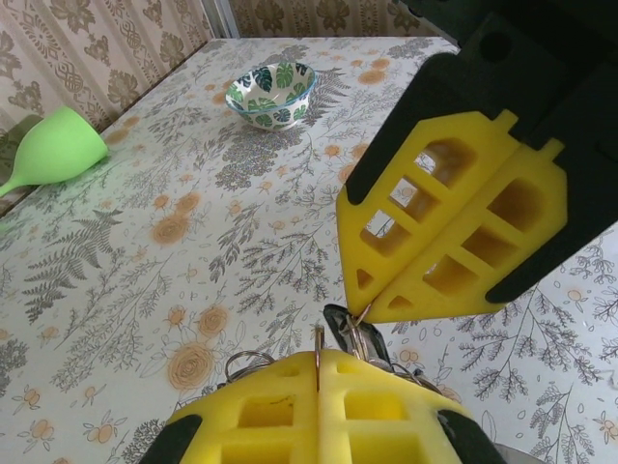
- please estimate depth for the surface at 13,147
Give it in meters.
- 0.522 m
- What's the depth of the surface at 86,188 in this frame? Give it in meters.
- 0.518 m
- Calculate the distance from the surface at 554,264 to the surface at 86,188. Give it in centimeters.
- 57.3 cm
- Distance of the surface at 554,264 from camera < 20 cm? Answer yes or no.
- Yes
